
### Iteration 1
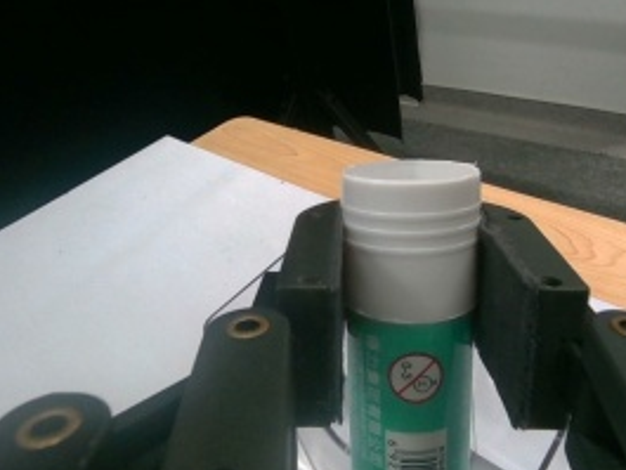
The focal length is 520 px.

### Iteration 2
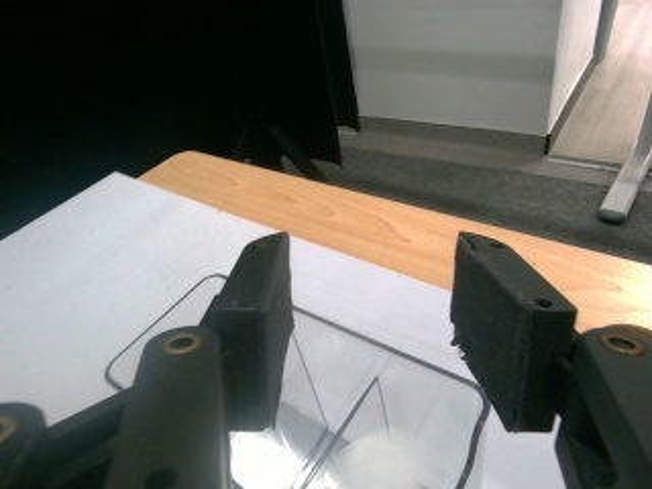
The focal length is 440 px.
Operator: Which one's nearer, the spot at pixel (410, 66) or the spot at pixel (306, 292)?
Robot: Between the spot at pixel (410, 66) and the spot at pixel (306, 292), the one more in the foreground is the spot at pixel (306, 292).
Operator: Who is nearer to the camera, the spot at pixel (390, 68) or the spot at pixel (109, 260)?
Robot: Comparing the spot at pixel (390, 68) and the spot at pixel (109, 260), the smaller distance from the camera belongs to the spot at pixel (109, 260).
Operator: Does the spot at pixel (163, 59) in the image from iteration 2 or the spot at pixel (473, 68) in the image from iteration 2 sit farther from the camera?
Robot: Comparing how far the spot at pixel (163, 59) in the image from iteration 2 and the spot at pixel (473, 68) in the image from iteration 2 are from the camera, the farther is the spot at pixel (473, 68) in the image from iteration 2.
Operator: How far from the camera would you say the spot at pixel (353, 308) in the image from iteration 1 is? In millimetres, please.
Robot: The spot at pixel (353, 308) in the image from iteration 1 is at a depth of 93 millimeters.
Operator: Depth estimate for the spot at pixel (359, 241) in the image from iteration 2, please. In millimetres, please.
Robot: The spot at pixel (359, 241) in the image from iteration 2 appears at a camera distance of 391 millimeters.
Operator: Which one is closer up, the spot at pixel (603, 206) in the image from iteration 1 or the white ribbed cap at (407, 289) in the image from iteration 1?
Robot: Looking at the spot at pixel (603, 206) in the image from iteration 1 and the white ribbed cap at (407, 289) in the image from iteration 1, the camera sits closer to the white ribbed cap at (407, 289) in the image from iteration 1.
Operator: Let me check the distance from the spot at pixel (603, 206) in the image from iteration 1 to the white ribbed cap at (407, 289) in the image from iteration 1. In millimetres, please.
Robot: The white ribbed cap at (407, 289) in the image from iteration 1 lies at a distance from the spot at pixel (603, 206) in the image from iteration 1 of about 1401 millimeters.
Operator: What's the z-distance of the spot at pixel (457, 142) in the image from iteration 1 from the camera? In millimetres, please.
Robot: The distance from the camera to the spot at pixel (457, 142) in the image from iteration 1 comes out to 1644 millimeters.
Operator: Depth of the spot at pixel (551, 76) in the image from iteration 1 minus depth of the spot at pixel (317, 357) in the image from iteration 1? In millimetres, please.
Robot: With the spot at pixel (317, 357) in the image from iteration 1 set to zero depth, the spot at pixel (551, 76) in the image from iteration 1 sits at 1459 millimeters.
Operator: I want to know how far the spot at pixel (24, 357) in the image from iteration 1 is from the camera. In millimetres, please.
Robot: The spot at pixel (24, 357) in the image from iteration 1 lies at roughly 369 millimeters from the camera.
